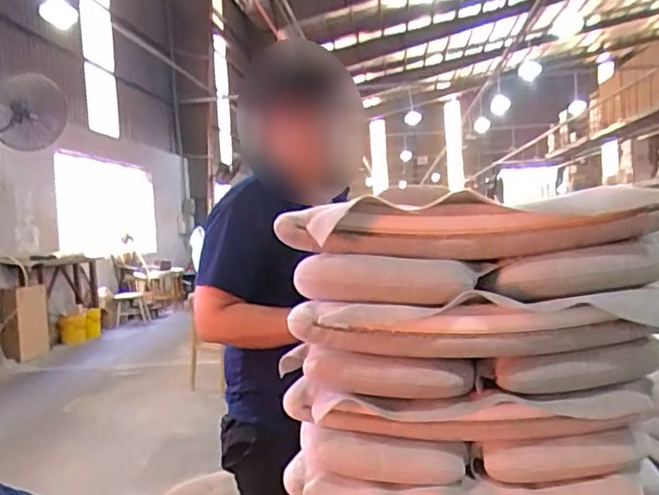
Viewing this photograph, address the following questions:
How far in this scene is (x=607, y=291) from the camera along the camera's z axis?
59.6cm

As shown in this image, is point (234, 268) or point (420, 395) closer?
point (420, 395)

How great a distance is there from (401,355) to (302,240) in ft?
0.558

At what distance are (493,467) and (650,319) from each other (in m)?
0.247

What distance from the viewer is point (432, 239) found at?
0.622m

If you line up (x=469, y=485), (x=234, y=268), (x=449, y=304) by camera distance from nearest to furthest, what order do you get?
1. (x=449, y=304)
2. (x=469, y=485)
3. (x=234, y=268)

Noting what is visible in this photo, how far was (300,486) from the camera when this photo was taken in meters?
0.710

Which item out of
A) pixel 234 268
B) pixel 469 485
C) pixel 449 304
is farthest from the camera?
pixel 234 268

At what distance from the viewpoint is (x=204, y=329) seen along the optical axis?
129.5 centimetres

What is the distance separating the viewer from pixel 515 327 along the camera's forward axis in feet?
1.961

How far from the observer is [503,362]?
2.079 ft

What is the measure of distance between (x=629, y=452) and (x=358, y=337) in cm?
32.2

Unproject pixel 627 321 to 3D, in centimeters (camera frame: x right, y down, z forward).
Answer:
(30.5, 7.6, 58.0)

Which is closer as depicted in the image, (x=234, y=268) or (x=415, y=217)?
(x=415, y=217)

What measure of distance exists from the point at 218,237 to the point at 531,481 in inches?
34.92

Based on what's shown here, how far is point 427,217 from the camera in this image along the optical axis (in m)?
0.619

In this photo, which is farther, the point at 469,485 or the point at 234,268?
the point at 234,268

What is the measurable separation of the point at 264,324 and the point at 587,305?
0.781 meters

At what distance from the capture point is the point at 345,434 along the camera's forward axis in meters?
0.696

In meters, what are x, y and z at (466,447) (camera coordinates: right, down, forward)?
(0.165, 0.240, 0.687)

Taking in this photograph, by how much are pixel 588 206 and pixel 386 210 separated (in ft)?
0.705

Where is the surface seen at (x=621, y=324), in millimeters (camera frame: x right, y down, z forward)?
(301, 80, 584)

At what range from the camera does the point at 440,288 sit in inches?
23.02
